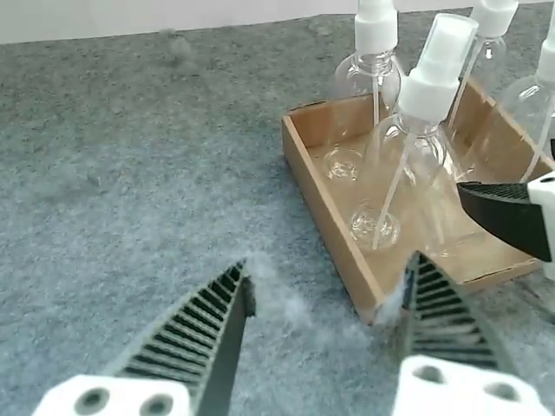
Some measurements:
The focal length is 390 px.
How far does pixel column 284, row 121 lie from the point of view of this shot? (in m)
Relative to the camera, pixel column 284, row 121 sits at a depth of 0.279m.
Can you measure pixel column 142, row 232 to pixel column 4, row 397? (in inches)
The 3D distance between pixel column 142, row 232 and pixel column 4, row 397 comes to 4.7in.
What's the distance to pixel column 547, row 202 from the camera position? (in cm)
The range from the camera to pixel column 547, row 202 is 14.0cm.
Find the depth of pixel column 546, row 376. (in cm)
Seen from the camera, pixel column 546, row 376 lies at a depth of 22.0cm.
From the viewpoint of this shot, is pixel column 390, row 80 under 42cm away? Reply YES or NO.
YES.
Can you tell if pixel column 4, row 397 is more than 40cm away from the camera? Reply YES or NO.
NO.
